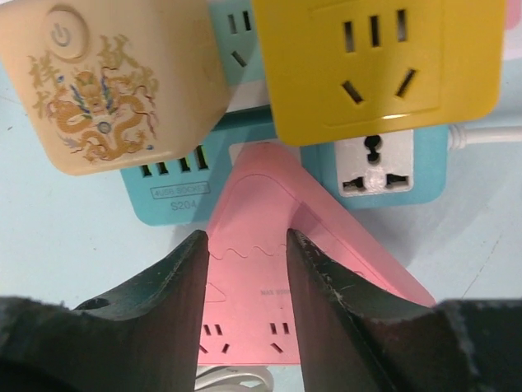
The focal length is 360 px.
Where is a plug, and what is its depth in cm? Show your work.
Pixel: (382, 63)
Endpoints: (265, 71), (499, 71)
Size in the image = 499 − 265 = 234 px
Physical size ≈ 5.9 cm
Distance from the camera = focal length × physical size / size in the image = 360 × 5.9 / 234 = 9.1 cm
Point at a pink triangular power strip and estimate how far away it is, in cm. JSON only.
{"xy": [272, 200], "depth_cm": 15.0}
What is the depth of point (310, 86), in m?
0.097
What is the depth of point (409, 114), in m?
0.096
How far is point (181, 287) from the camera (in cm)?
9.1
